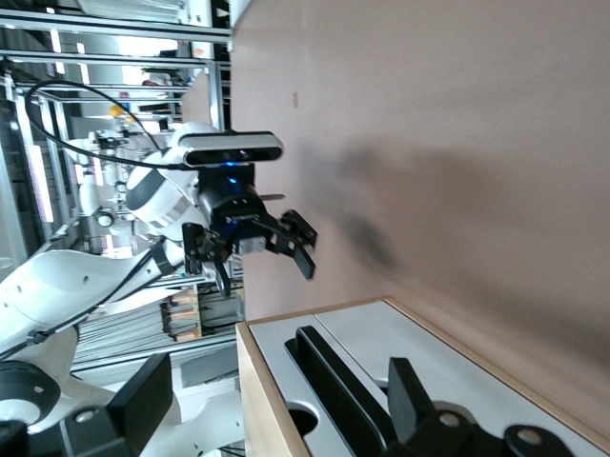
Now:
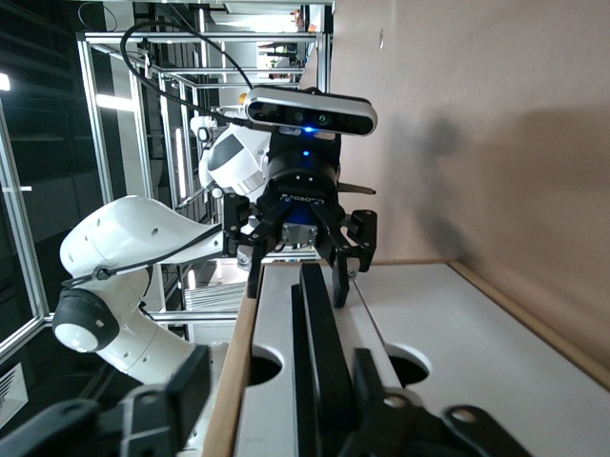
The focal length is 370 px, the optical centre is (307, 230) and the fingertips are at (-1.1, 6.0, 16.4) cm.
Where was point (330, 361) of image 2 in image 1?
[362, 396]
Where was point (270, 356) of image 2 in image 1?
[303, 408]
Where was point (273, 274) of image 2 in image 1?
[260, 333]
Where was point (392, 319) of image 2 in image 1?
[367, 356]
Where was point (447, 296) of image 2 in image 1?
[393, 329]
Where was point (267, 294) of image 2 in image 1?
[268, 354]
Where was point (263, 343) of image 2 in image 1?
[292, 397]
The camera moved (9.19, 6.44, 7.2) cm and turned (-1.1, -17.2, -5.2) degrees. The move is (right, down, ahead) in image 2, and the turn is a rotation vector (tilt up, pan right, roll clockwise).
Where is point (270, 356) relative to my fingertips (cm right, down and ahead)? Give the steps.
Match in image 1: (303, 408)
Lens distortion: small
With the camera's turn undone = (303, 408) rotated by (1.1, 17.2, 5.2) degrees = (400, 410)
Shift in x = 400 - 270 = 130 px
Pixels from centre = 400 - 307 = 93 px
Depth = (focal length * move right - pixels from centre * move ahead) / shift = (370 * 9.19 - 93 * 7.2) / 130 = (3400.3 - 669.6) / 130 = 2730.7 / 130 = 21.0 cm
Right of the camera = (x - centre x) * depth / focal length = (270 - 307) * 21.0 / 370 = -2.1 cm
Down from the camera = (y - centre y) * depth / focal length = (356 - 230) * 21.0 / 370 = 7.2 cm
From the fingertips = (right, down, depth) - fingertips = (-2.1, 7.2, 21.0) - (-1.1, 6.0, 16.4) = (-1.0, 1.2, 4.6) cm
Would closing now pinch that exact spot? no
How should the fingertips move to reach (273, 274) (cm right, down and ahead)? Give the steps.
Match in image 1: (260, 333)
Lens distortion: small
With the camera's turn undone = (260, 333) rotated by (1.1, 17.2, 5.2) degrees = (363, 326)
Shift in x = 363 - 273 = 90 px
Pixels from centre = 363 - 307 = 56 px
Depth = (focal length * move right - pixels from centre * move ahead) / shift = (370 * 9.19 - 56 * 7.2) / 90 = (3400.3 - 403.2) / 90 = 2997.1 / 90 = 33.3 cm
Right of the camera = (x - centre x) * depth / focal length = (273 - 307) * 33.3 / 370 = -3.1 cm
Down from the camera = (y - centre y) * depth / focal length = (274 - 230) * 33.3 / 370 = 4.0 cm
From the fingertips = (right, down, depth) - fingertips = (-3.1, 4.0, 33.3) - (-1.1, 6.0, 16.4) = (-2.0, -2.0, 16.9) cm
Would closing now pinch that exact spot? no
